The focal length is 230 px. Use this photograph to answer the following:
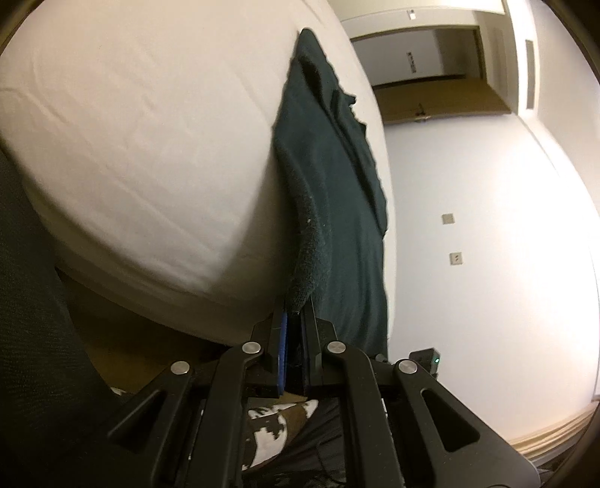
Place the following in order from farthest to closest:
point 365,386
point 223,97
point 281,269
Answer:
point 281,269 → point 223,97 → point 365,386

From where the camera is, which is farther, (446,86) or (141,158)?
(446,86)

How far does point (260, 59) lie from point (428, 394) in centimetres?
25.0

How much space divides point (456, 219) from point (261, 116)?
1.99 m

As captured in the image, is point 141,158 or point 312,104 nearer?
point 141,158

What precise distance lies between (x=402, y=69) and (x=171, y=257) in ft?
12.68

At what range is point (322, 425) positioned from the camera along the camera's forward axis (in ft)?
0.96

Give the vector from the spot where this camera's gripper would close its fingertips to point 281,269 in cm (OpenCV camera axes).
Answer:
(-1.1, -1.6, 4.0)

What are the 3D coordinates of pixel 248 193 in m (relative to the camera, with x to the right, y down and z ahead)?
(-0.031, -0.033, 0.146)

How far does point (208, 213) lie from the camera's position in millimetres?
116

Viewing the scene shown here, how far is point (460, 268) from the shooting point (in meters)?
1.45

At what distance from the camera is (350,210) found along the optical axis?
12.98 inches

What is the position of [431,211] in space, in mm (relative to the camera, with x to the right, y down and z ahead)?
(1159, -279, 1733)

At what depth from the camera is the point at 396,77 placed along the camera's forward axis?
2589 millimetres

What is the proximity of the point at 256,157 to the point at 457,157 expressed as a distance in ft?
8.08

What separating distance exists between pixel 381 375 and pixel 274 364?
0.123 feet

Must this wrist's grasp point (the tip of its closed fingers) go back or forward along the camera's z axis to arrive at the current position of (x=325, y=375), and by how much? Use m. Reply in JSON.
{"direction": "back", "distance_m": 0.062}

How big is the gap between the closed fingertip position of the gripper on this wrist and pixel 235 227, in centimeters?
5.7

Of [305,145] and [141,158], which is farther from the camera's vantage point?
[305,145]

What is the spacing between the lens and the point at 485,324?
1.20 meters

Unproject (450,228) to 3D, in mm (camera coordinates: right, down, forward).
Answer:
(1269, -129, 1599)

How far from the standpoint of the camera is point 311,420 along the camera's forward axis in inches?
11.89

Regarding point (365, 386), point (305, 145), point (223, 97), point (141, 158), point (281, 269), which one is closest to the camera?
point (365, 386)

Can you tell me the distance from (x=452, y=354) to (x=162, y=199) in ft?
6.08

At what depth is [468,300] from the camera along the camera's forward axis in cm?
133.6

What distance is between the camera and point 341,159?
1.048ft

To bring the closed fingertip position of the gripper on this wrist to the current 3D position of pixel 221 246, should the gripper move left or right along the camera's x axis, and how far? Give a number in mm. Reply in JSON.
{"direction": "left", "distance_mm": 41}
